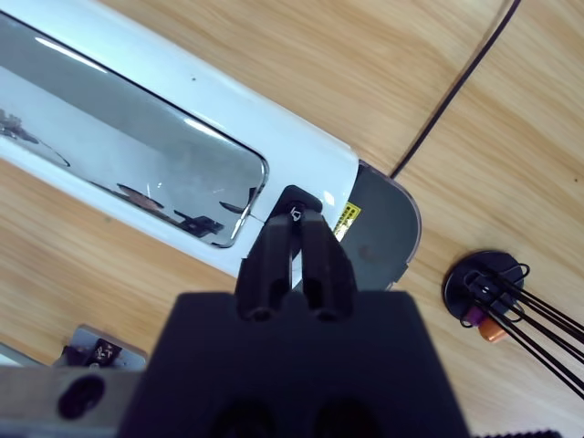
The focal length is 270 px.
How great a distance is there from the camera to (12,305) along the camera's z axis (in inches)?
15.07

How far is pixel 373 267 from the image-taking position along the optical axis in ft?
0.62

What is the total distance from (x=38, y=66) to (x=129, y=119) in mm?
44

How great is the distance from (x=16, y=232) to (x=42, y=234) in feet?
0.12

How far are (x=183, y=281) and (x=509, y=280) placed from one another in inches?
17.41

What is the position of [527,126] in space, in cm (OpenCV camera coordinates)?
(27.8, -12.7, 32.3)

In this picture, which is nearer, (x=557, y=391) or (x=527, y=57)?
(x=527, y=57)

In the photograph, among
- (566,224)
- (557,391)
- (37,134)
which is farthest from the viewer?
(557,391)

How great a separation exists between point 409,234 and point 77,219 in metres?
0.40

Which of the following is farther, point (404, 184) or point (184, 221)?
point (404, 184)

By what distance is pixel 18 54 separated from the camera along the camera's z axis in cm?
10.8

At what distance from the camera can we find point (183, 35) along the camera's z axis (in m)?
0.30

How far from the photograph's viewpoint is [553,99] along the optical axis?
315mm

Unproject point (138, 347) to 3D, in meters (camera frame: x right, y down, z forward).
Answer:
(-0.239, 0.173, 0.402)

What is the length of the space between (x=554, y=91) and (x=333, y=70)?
0.873 feet

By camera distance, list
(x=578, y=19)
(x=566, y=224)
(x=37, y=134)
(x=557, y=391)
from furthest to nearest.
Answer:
(x=557, y=391) > (x=566, y=224) > (x=578, y=19) > (x=37, y=134)

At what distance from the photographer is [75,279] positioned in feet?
1.22

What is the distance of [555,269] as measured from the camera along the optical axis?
374 mm

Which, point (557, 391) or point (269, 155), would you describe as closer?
point (269, 155)

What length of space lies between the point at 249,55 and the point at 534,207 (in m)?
0.40

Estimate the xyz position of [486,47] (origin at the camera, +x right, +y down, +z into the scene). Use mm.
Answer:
(212, -207, 299)

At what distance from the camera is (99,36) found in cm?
11.6

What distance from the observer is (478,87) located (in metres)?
0.31
